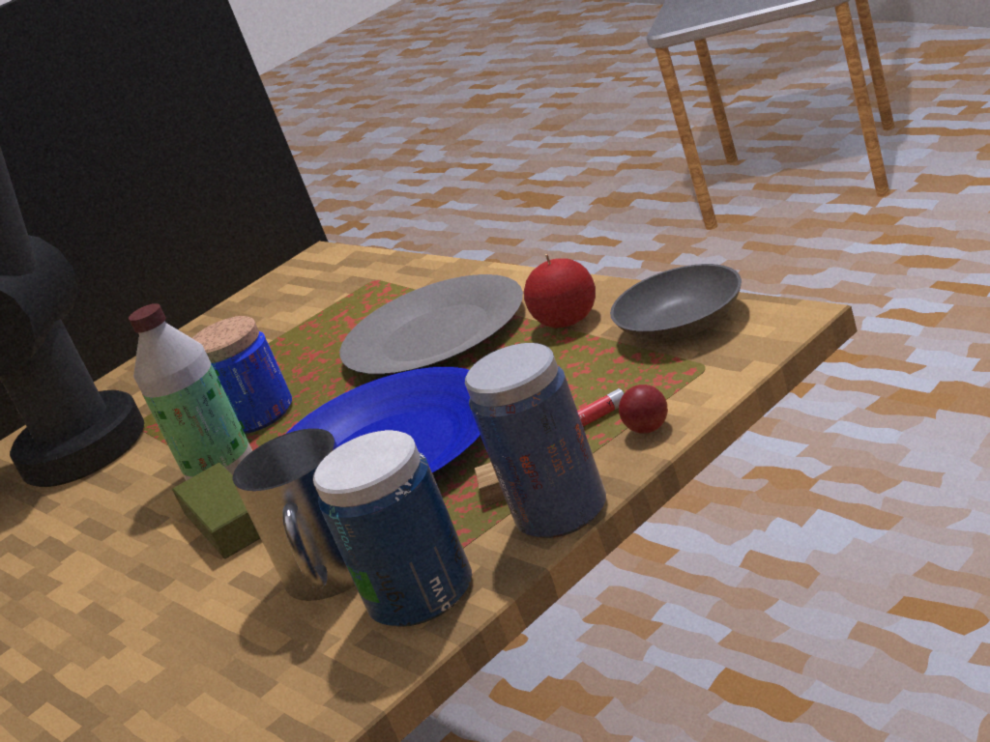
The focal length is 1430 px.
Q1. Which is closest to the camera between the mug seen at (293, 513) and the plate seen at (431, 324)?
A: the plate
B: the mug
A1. B: the mug

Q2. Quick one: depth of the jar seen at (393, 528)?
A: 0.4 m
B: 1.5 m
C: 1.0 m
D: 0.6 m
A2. C: 1.0 m

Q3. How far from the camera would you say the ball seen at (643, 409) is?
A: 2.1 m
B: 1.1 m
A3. B: 1.1 m

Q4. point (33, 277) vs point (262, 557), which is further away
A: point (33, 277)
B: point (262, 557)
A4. A: point (33, 277)

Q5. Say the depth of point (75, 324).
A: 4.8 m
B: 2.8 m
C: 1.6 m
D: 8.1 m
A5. C: 1.6 m

